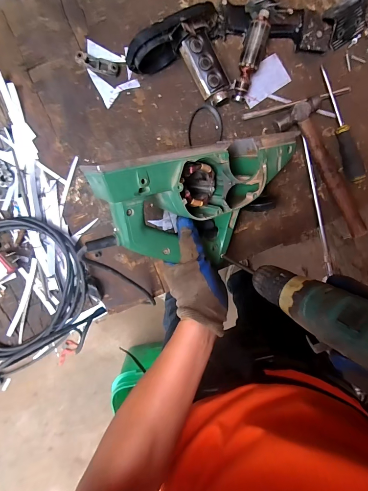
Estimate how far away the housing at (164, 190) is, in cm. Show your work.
Edges: (81, 171), (298, 134)
Physical size ≈ 29.2 cm
Size in the image = √((298 − 81)² + (171 − 134)²) = 220 px
Focal length ≈ 280 px
Depth = focal length × physical size / size in the image = 280 × 29.2 / 220 = 37.2 cm
